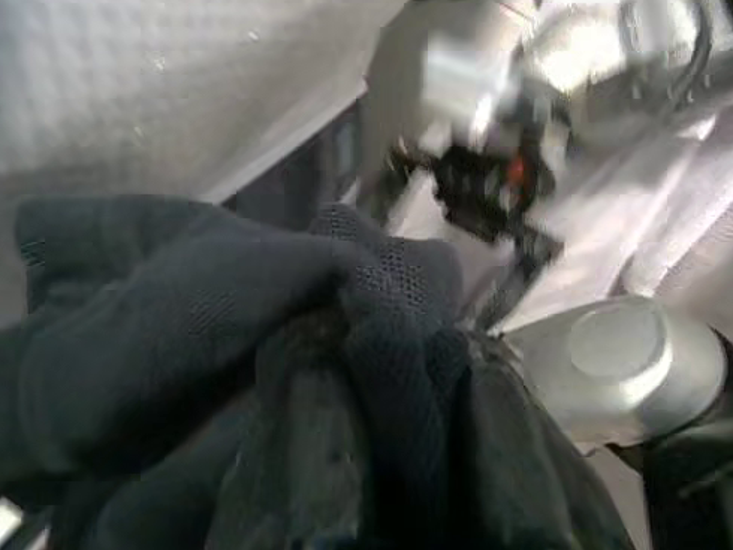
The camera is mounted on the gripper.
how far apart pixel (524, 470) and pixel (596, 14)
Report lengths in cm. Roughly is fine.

27 centimetres

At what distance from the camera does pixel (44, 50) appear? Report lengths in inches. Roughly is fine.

5 inches

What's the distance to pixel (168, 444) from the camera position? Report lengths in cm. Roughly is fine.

11 centimetres

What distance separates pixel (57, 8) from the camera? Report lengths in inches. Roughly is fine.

5 inches

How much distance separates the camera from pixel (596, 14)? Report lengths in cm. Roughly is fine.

28 centimetres

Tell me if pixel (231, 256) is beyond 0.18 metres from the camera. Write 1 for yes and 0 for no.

0

